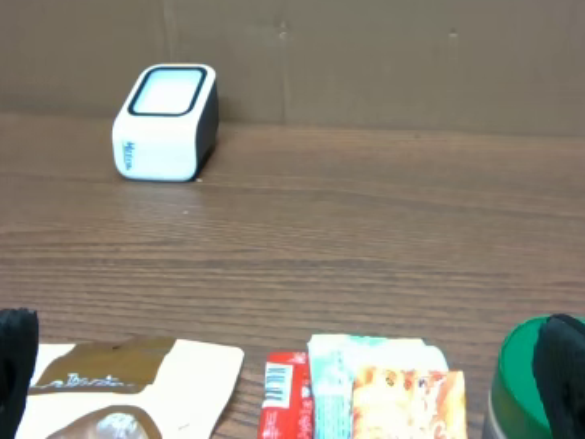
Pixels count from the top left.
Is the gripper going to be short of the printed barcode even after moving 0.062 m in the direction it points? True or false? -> true
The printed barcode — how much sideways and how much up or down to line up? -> 0.007 m to the left; 0.175 m down
